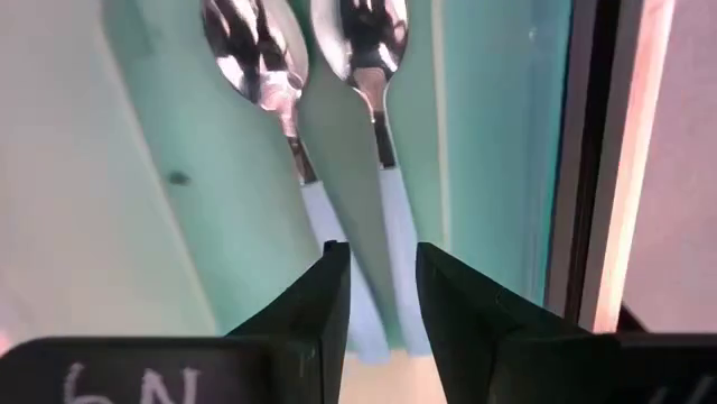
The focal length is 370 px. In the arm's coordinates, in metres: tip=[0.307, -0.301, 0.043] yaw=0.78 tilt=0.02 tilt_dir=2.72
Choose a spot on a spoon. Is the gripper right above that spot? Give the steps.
Spoon: pixel (252, 31)
Going straight down, the gripper lands at: (383, 215)
Error right in the image ≈ -0.043 m
Error up in the image ≈ 0.065 m
Image right, in the arm's axes = (cos(yaw), sin(yaw)) = (cos(0.78), sin(0.78)) = (0.711, 0.703)
Image up, in the arm's axes = (-sin(yaw), cos(yaw)) = (-0.703, 0.711)
Move = error right × image right + error up × image up = -0.043 × (0.711, 0.703) + 0.065 × (-0.703, 0.711) = (-0.076, 0.016) m
Target = tip + move = (0.307, -0.301) + (-0.076, 0.016) = (0.231, -0.285) m
Length of the move = √((-0.076)² + 0.016²) = 0.078 m
Lined up (within 0.02 m)? 0.078 ≥ 0.02, so no
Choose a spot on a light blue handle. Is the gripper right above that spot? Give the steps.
Light blue handle: pixel (401, 236)
Going straight down, the gripper lands at: (383, 215)
Error right in the image ≈ 0.008 m
Error up in the image ≈ -0.009 m
Image right, in the arm's axes = (cos(yaw), sin(yaw)) = (cos(0.78), sin(0.78)) = (0.711, 0.703)
Image up, in the arm's axes = (-sin(yaw), cos(yaw)) = (-0.703, 0.711)
Move = error right × image right + error up × image up = 0.008 × (0.711, 0.703) + (-0.009) × (-0.703, 0.711) = (0.012, -0.001) m
Target = tip + move = (0.307, -0.301) + (0.012, -0.001) = (0.319, -0.302) m
Length of the move = √(0.012² + (-0.001)²) = 0.012 m
Lined up (within 0.02 m)? 0.012 < 0.02, so yes
